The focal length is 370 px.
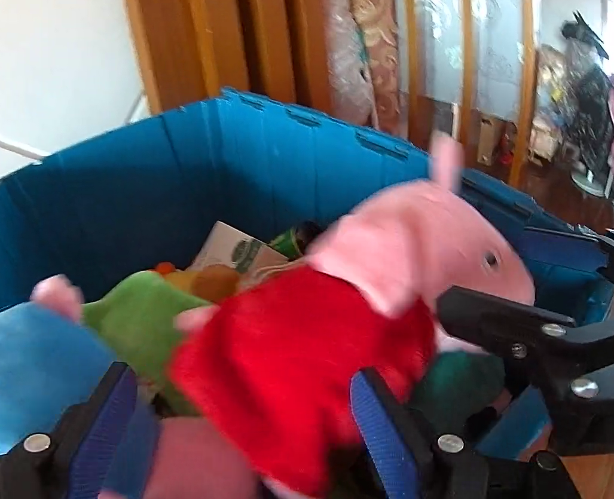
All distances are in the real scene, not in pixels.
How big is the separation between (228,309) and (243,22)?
2.473ft

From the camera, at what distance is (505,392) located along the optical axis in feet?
0.694

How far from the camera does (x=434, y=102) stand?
130.3 centimetres

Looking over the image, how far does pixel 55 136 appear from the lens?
1.916 ft

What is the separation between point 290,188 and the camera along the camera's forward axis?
46.5 cm

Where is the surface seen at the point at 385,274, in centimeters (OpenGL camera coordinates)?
(3.3, -1.0, -14.9)

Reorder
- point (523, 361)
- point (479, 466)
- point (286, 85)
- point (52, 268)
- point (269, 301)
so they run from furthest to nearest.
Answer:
point (286, 85), point (52, 268), point (269, 301), point (523, 361), point (479, 466)

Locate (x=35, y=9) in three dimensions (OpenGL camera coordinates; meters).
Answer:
(-0.477, 0.477, -0.440)

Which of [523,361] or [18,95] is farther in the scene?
[18,95]

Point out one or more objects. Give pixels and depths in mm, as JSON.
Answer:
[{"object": "blue plush", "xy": [27, 366], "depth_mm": 105}]

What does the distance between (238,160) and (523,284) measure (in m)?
0.459

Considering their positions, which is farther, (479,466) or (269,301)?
(269,301)

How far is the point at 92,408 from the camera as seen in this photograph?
77mm

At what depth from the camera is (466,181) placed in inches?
10.16

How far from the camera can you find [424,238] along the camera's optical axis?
17.2cm

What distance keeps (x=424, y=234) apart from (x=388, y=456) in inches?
4.44

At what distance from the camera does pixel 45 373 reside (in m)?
0.108

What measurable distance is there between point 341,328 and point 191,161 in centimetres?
47.9
